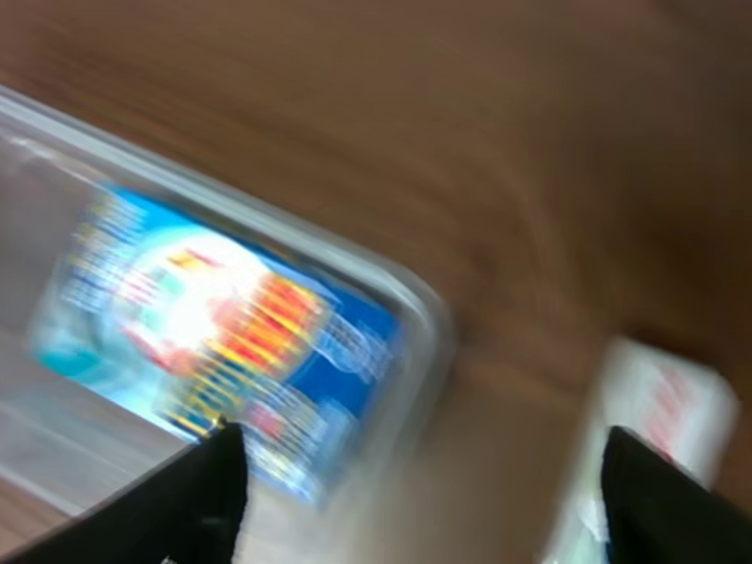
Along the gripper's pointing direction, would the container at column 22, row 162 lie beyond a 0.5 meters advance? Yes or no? No.
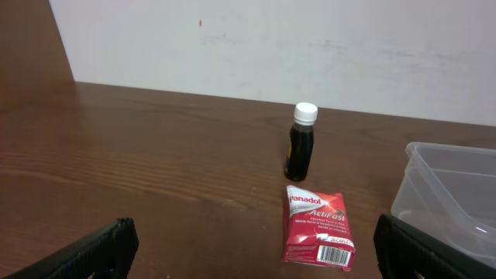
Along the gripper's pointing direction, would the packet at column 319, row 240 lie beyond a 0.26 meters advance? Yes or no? No.
